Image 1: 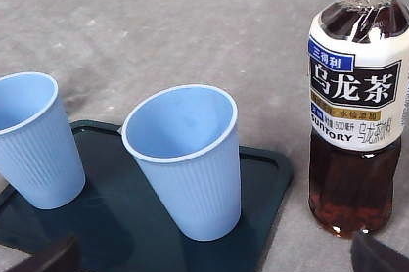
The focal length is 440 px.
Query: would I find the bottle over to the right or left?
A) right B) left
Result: A
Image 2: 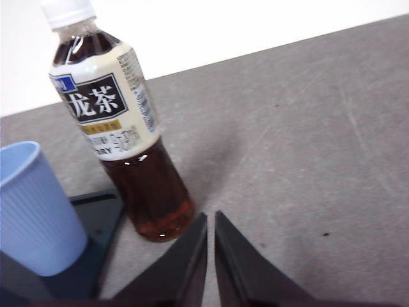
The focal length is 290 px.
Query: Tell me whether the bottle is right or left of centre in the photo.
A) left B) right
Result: A
